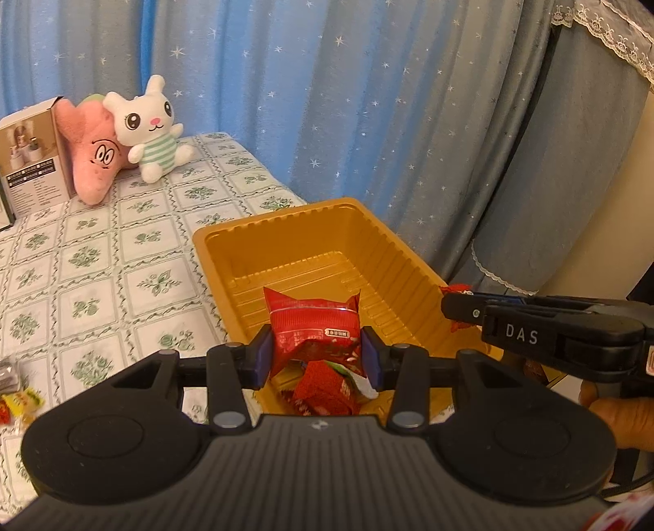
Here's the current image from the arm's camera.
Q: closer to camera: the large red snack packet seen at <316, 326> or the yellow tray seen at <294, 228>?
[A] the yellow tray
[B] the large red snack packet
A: B
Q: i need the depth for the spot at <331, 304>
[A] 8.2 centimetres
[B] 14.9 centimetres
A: B
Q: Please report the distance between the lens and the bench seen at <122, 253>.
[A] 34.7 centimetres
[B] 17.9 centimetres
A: A
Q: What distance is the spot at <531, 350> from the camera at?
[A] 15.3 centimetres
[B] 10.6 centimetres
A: B
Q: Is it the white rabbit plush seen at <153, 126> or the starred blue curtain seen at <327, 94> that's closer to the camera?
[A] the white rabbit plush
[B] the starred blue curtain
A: A
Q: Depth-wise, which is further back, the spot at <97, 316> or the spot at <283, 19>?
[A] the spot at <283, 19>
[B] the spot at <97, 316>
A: A
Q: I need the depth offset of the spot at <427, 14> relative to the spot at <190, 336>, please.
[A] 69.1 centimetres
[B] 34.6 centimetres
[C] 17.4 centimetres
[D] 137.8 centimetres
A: B
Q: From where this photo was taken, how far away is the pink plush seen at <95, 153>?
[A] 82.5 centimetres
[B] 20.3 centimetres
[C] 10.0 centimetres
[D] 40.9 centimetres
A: D
